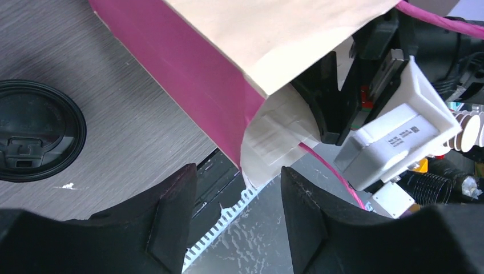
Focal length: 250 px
The distance separating the paper bag at x=259, y=32 from the fingertips is 3.1 in.
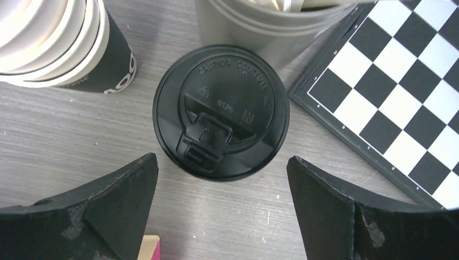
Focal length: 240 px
The distance separating the checkerboard at x=376, y=89 from the fingertips is 8.0 in.
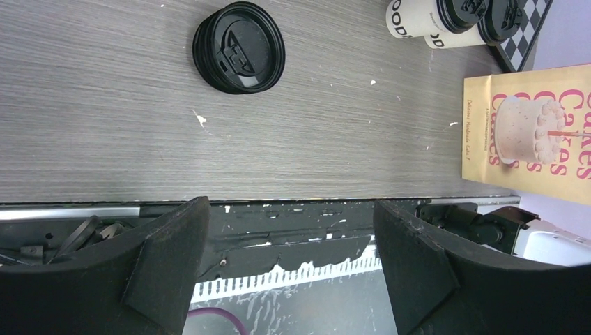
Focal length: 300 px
The distance separating the black lid at x=239, y=48 from the fingertips is 9.2 in.
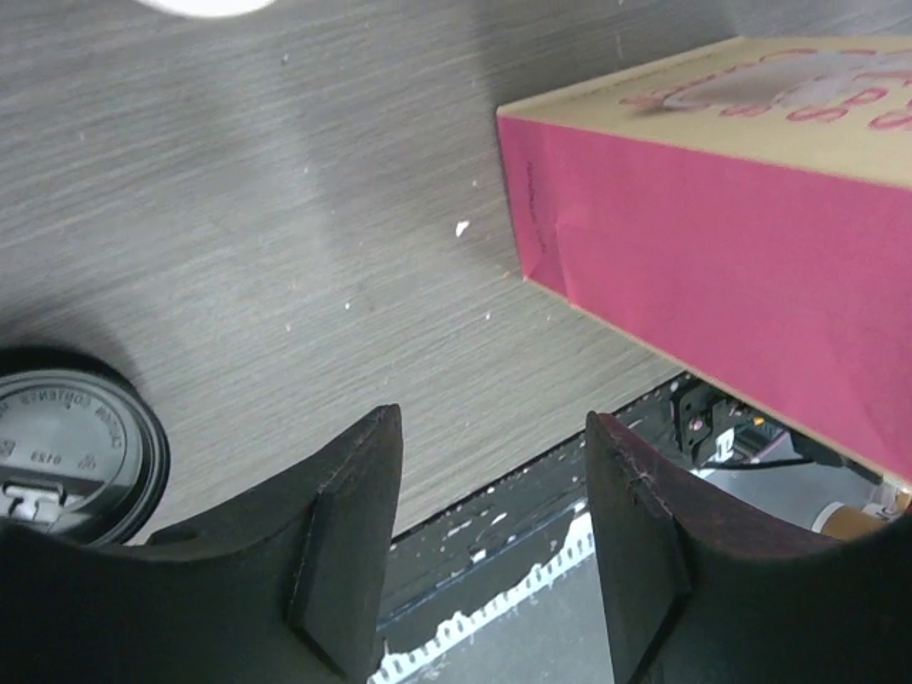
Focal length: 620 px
The distance separating the cardboard carrier at x=810, y=205 from the fingertips is 5.2 in.
